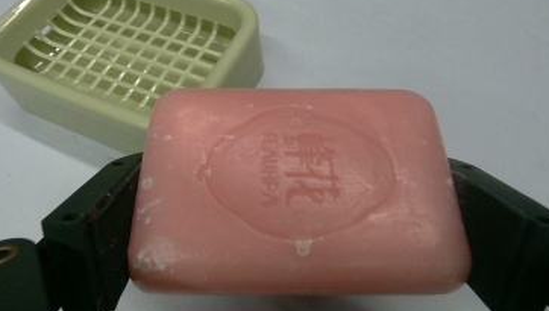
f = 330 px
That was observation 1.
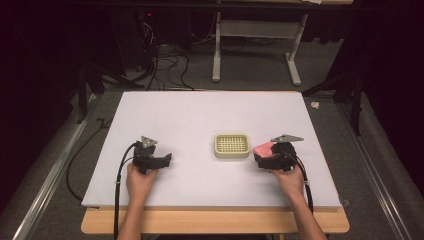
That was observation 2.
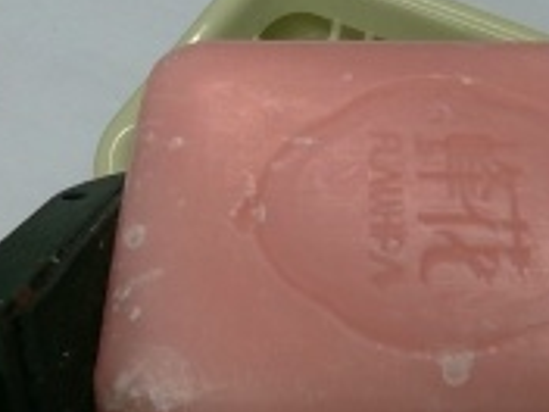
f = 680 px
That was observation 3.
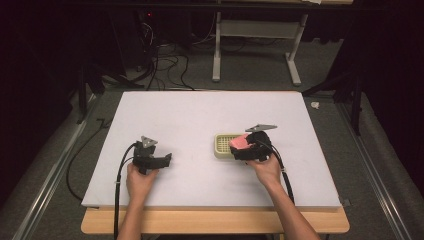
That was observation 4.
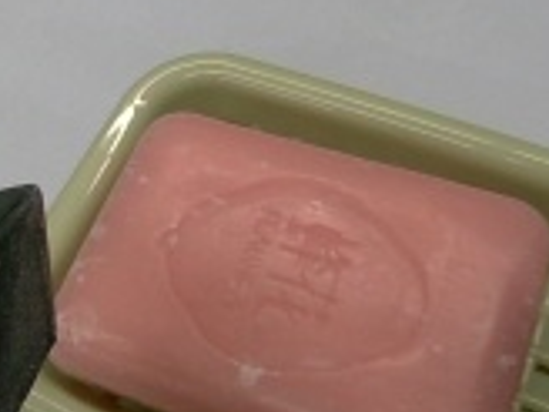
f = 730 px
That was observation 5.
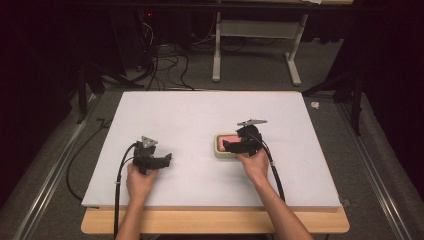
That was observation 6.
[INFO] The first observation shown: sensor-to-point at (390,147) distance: 7.9 centimeters
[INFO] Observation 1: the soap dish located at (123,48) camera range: 16.6 centimeters
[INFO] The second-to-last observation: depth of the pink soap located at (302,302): 11.5 centimeters
